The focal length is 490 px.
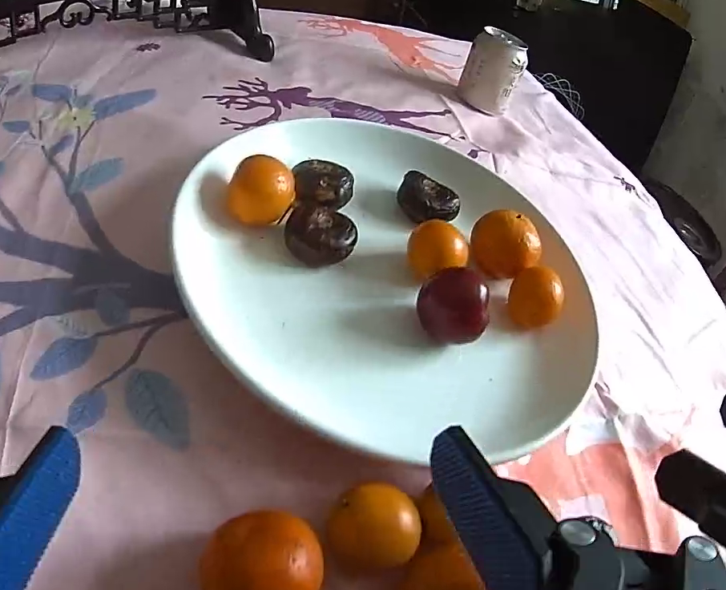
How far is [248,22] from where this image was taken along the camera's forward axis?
1.510 feet

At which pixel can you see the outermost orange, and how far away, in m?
(261, 566), 0.139 m

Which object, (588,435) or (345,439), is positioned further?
(588,435)

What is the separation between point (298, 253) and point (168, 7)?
1.209 feet

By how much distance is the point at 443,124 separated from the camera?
45.4 cm

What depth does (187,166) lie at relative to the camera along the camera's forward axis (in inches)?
12.15

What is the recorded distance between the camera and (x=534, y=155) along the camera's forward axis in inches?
17.80

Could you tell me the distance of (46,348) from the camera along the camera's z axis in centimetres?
19.7

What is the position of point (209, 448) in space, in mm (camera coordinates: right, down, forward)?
(-63, 65, 193)

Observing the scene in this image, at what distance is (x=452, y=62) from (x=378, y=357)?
1.694ft

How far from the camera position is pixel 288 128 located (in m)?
0.32

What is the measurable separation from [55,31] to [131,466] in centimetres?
51.1

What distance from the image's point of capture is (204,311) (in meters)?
0.20

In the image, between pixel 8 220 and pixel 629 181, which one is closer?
pixel 8 220

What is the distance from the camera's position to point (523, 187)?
0.41 metres

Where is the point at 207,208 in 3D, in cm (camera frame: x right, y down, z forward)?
(-8.4, -4.8, 25.8)

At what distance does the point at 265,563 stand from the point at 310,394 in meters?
0.09

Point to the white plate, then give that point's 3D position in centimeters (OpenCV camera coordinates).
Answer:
(253, 300), at (-5.5, 0.3, 24.6)

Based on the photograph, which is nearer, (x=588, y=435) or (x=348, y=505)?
(x=348, y=505)
